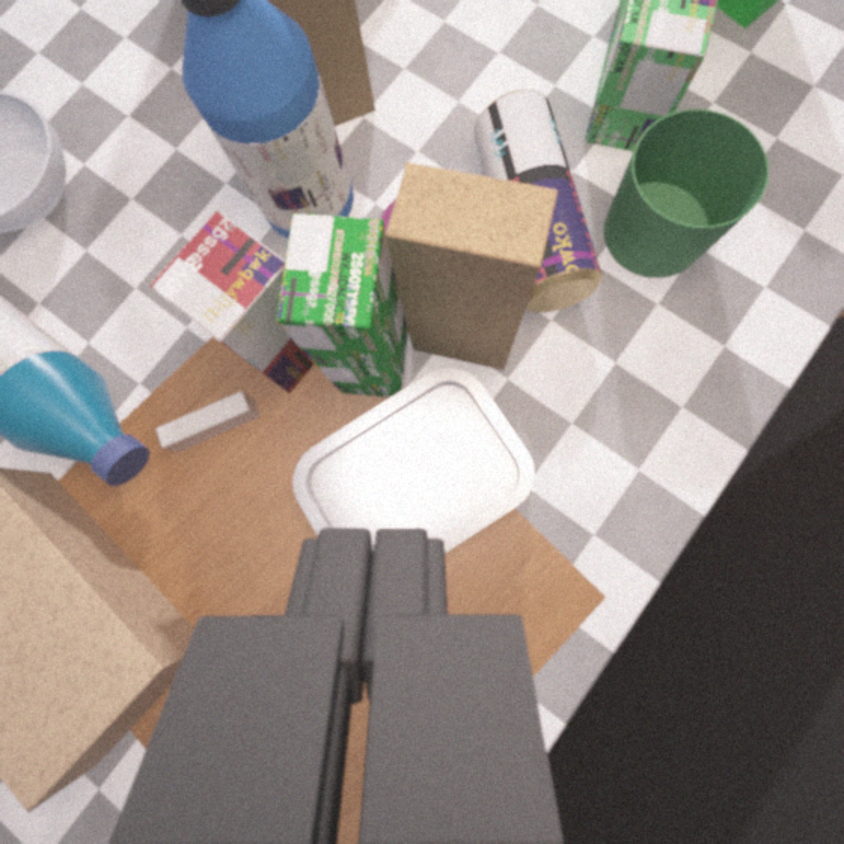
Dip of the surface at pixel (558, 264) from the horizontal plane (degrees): 10 degrees
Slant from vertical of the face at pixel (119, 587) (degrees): 0 degrees
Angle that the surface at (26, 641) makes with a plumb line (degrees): 90 degrees
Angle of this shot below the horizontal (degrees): 79 degrees
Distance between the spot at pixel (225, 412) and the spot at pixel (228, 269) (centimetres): 11 centimetres
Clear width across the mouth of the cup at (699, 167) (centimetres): 7 centimetres
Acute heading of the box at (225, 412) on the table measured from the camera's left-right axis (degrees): 24 degrees
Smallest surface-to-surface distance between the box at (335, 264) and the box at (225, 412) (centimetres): 6 centimetres
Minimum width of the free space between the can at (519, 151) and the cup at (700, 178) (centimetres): 2 centimetres
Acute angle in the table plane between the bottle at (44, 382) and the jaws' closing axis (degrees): 37 degrees
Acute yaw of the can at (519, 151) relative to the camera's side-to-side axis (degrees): 78 degrees
